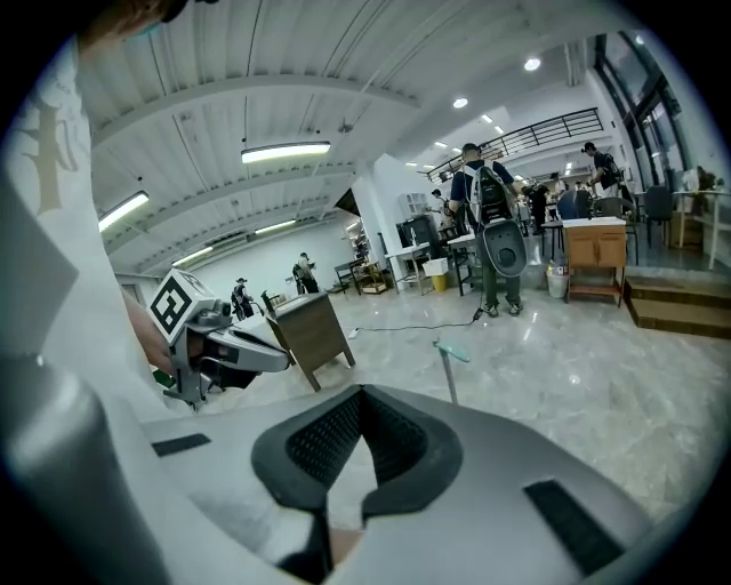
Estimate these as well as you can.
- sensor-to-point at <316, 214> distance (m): 4.8
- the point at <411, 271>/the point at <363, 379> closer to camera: point at <363, 379>
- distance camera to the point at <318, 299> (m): 1.4
